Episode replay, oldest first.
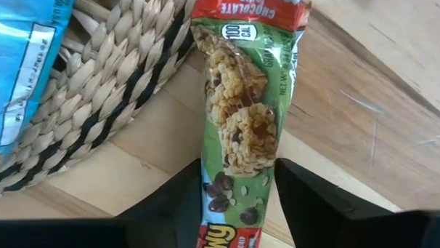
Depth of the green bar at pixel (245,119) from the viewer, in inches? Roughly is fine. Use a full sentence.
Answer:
From where the picture was taken, the green bar at pixel (245,119) is about 3 inches away.
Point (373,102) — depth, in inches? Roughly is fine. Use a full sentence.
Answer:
The image puts point (373,102) at a depth of 4 inches.
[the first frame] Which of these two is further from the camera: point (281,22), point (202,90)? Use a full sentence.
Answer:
Measured from the camera, the farther of point (281,22) and point (202,90) is point (202,90).
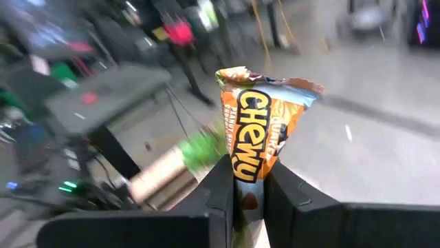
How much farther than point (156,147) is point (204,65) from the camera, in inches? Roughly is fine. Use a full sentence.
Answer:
Behind point (156,147), at a greater camera distance, sits point (204,65), by 42 inches.
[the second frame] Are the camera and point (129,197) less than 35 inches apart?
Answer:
Yes.
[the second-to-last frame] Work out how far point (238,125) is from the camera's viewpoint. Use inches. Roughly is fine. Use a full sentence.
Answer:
Relative to the camera, point (238,125) sits at a depth of 3 inches.
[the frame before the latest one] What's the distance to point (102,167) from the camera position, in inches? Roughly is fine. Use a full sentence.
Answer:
From the lens, point (102,167) is about 5 inches away.
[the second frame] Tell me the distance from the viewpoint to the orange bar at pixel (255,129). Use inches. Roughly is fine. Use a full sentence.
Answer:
The orange bar at pixel (255,129) is at a depth of 4 inches.
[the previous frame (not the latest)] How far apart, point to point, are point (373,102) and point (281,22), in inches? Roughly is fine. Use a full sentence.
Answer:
The Euclidean distance from point (373,102) to point (281,22) measures 2 inches.
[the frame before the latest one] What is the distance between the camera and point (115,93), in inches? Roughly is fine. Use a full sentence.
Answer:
Looking through the camera, point (115,93) is about 4 inches away.
